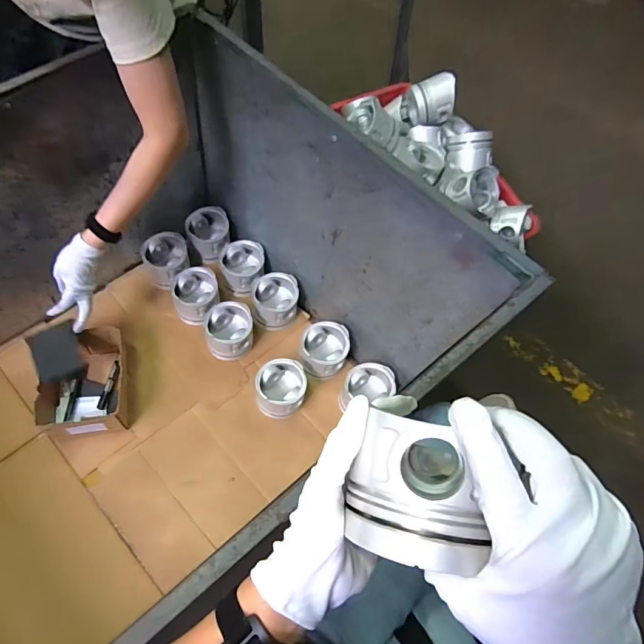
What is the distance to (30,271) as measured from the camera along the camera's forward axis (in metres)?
0.864

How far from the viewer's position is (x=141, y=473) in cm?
81.0

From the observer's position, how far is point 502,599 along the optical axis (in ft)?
0.733

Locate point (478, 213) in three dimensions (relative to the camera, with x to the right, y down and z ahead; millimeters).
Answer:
(308, -208, 979)

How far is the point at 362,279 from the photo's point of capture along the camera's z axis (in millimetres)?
831

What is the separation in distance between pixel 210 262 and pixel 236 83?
41.0cm

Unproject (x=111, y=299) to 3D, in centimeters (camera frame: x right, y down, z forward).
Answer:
(-50.1, -4.8, 100.1)

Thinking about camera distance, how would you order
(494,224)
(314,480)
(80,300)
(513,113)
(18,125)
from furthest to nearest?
(513,113)
(494,224)
(80,300)
(18,125)
(314,480)

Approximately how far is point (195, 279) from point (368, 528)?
2.717 feet

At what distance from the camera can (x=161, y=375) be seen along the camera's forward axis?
0.929 meters

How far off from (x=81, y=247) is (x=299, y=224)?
1.322ft

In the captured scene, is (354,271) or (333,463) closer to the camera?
(333,463)

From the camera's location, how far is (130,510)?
77.2cm

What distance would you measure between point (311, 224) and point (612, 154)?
1745 mm

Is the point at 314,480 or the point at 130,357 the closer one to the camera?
the point at 314,480

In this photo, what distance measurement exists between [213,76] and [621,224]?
6.126ft

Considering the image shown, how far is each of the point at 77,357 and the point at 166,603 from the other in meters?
0.658

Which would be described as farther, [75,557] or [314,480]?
[75,557]

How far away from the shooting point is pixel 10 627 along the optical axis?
650 mm

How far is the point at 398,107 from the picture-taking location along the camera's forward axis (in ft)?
3.933

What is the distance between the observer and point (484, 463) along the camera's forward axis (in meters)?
0.231

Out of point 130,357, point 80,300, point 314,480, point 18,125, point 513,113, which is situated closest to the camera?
point 314,480

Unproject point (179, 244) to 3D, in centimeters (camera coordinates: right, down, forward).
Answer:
(-34.0, -17.3, 103.2)
